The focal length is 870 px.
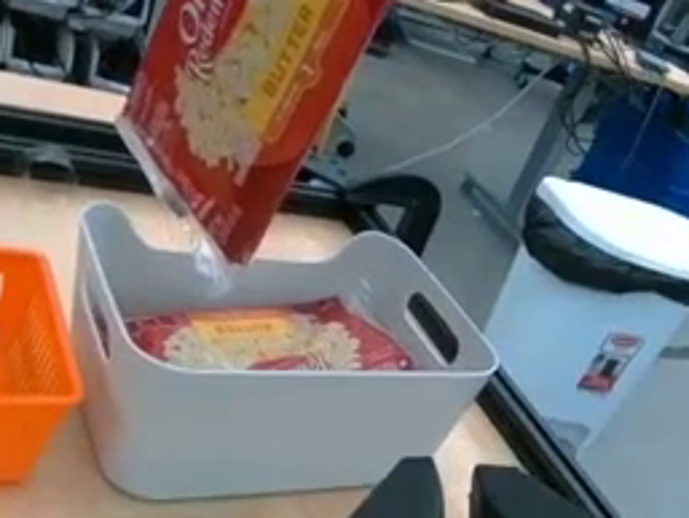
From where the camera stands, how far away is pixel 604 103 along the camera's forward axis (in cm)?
311.4

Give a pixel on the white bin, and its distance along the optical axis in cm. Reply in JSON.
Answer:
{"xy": [282, 403], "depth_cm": 36.9}

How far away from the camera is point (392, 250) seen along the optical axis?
1.678ft

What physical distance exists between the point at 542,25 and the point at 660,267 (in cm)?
113.2

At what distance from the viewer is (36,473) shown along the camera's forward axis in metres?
0.37

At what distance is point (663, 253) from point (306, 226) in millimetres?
1225

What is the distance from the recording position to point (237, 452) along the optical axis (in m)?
0.38

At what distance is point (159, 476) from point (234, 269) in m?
0.10

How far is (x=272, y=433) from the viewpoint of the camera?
379 millimetres

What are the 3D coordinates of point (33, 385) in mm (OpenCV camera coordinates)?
(-139, 57, 386)

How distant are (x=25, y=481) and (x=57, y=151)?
0.969 ft

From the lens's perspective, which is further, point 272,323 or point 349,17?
point 272,323

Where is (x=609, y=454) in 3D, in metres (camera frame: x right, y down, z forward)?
(0.680, 0.502, 2.162)

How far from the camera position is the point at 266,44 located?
0.32 metres

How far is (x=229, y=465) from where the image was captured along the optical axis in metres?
0.38

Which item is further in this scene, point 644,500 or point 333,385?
point 644,500

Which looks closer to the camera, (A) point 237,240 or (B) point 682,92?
(A) point 237,240

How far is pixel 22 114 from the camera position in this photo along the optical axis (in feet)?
2.08

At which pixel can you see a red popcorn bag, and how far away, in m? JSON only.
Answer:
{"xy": [269, 20], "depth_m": 0.316}
